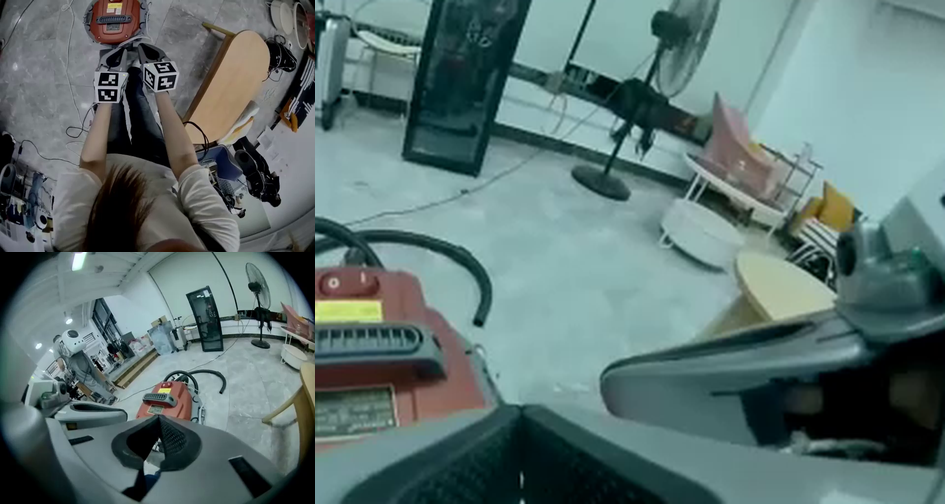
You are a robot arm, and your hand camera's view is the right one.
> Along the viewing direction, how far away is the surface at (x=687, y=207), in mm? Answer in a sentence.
Along the camera's viewing axis, the surface at (x=687, y=207) is 1996 mm out.
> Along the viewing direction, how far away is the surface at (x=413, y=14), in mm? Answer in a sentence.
Along the camera's viewing axis, the surface at (x=413, y=14) is 1526 mm out.
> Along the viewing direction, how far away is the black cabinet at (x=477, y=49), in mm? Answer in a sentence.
Along the camera's viewing axis, the black cabinet at (x=477, y=49) is 1150 mm out.
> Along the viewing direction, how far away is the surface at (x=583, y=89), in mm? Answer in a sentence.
Along the camera's viewing axis, the surface at (x=583, y=89) is 2469 mm out.
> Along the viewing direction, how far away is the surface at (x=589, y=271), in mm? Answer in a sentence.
Along the camera's viewing axis, the surface at (x=589, y=271) is 1314 mm out.
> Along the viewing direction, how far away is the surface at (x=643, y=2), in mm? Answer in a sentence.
Along the camera's viewing axis, the surface at (x=643, y=2) is 2249 mm out.
